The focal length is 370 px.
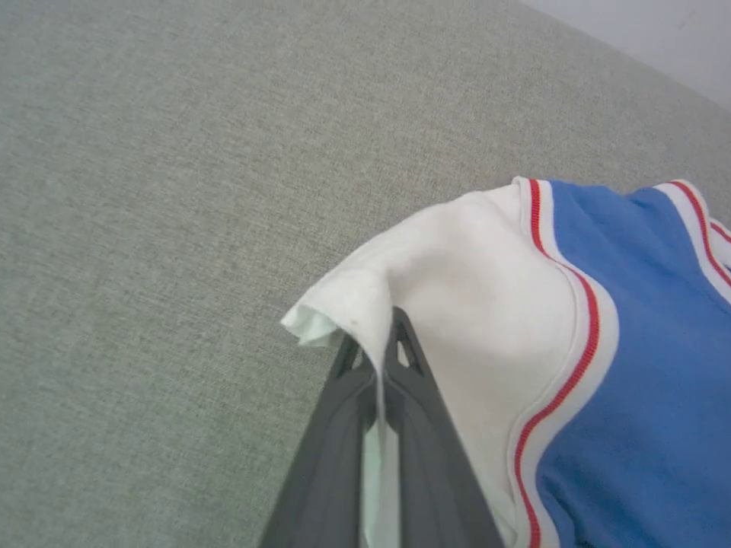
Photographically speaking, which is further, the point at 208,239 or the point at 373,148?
the point at 373,148

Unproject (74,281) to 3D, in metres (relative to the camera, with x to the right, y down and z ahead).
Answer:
(-0.106, 0.003, 0.142)

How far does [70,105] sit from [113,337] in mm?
104

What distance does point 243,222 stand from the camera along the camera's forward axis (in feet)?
0.504

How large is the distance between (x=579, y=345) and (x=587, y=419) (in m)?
0.028

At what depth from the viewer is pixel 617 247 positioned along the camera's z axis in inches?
6.54

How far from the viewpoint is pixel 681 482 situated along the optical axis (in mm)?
132

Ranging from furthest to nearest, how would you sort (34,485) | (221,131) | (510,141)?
(510,141) → (221,131) → (34,485)

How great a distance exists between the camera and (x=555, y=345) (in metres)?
0.136

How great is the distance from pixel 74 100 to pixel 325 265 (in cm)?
13.1

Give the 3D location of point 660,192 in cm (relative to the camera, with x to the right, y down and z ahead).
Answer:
(14.6, -4.1, 17.3)

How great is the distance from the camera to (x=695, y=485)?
13.1 centimetres

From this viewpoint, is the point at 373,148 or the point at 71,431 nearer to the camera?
the point at 71,431

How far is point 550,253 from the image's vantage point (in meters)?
0.157

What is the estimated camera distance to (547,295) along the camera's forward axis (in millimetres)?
140

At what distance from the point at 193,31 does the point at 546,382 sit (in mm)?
229

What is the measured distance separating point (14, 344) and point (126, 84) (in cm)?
11.6

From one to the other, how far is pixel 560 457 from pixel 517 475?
19 millimetres

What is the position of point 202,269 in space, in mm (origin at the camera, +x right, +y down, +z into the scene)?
(-62, -2, 147)

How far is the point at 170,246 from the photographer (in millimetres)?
148

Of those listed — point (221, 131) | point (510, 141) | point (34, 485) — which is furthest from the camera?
point (510, 141)

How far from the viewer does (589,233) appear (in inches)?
6.50

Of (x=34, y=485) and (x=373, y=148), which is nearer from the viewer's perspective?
(x=34, y=485)
